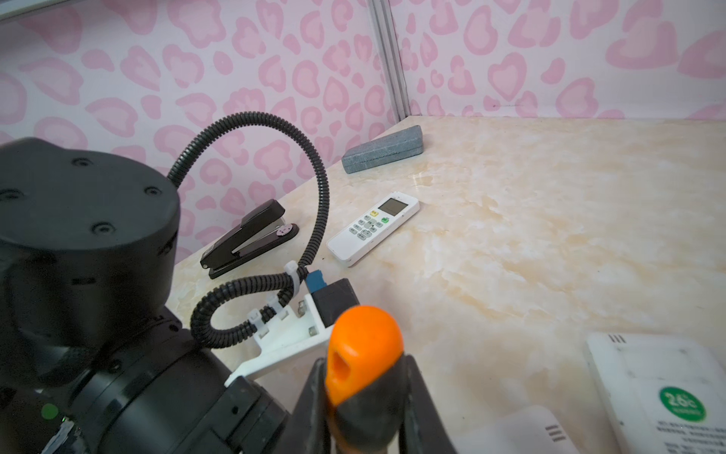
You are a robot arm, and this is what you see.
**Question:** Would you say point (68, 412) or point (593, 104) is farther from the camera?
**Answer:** point (593, 104)

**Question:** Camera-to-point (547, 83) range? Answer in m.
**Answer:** 0.430

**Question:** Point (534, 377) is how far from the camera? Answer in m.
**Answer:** 0.169

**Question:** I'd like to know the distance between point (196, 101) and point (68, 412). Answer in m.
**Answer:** 0.518

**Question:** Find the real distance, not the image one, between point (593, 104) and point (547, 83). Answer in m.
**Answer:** 0.077

